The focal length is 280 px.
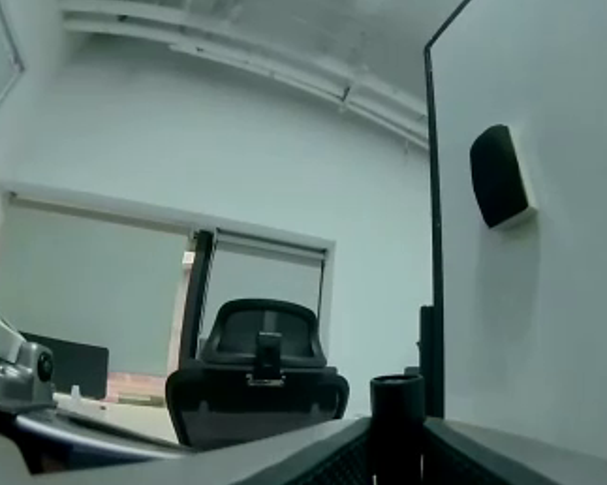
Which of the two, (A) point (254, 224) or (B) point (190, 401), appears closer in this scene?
(B) point (190, 401)

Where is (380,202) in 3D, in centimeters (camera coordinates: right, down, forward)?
(56.0, -31.1, 207.7)

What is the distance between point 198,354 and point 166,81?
70.22 inches

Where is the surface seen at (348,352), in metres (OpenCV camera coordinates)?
(0.257, 0.683, 1.678)

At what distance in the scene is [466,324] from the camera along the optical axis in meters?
0.271

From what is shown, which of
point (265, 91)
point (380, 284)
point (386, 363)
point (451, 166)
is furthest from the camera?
point (265, 91)

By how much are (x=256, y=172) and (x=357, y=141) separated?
83.4 cm

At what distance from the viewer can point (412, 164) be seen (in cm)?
228.4

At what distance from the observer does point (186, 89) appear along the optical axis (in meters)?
1.939

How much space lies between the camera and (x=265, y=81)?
2121mm

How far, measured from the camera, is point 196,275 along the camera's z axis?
5.805 feet

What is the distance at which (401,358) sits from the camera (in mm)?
1729

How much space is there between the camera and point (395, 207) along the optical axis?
2.096m

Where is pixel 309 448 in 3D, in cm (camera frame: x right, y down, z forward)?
(-0.2, 6.2, 7.5)

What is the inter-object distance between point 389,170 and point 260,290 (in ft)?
4.410

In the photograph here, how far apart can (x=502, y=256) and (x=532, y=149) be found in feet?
0.387

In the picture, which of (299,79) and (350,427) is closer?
(350,427)

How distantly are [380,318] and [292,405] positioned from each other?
1.186m

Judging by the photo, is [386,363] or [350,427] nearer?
[350,427]

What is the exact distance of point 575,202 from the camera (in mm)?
165

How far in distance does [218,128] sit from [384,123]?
47.11 inches

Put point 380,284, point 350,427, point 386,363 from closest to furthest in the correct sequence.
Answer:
point 350,427 < point 386,363 < point 380,284

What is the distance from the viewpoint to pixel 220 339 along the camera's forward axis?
0.779m
